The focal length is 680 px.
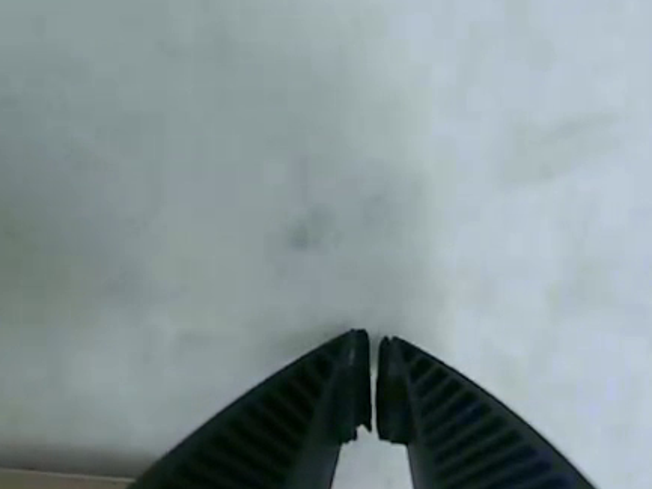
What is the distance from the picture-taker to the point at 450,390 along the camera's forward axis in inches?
4.27

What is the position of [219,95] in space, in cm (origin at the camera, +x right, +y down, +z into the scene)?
(-1.9, -2.6, 12.1)

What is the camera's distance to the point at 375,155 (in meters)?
0.123

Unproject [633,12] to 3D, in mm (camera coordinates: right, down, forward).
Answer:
(50, -37, 108)

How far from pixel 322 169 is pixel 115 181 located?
3.7 centimetres

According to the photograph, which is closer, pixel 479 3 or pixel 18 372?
pixel 479 3

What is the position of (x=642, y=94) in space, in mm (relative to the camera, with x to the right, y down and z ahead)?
(53, -25, 112)

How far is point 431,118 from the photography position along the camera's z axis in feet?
0.389

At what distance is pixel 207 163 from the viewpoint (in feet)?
0.411

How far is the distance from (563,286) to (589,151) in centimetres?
2.6

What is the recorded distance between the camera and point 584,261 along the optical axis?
0.406ft

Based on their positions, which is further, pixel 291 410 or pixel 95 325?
pixel 95 325

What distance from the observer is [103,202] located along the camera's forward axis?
0.127 m

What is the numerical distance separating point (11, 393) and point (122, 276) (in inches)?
1.62

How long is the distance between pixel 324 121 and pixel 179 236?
0.035 m

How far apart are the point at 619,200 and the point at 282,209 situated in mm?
61

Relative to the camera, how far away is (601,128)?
0.376 feet

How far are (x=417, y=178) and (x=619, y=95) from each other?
37 mm

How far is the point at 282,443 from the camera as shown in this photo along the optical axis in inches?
3.86

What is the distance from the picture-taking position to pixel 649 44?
0.109 m
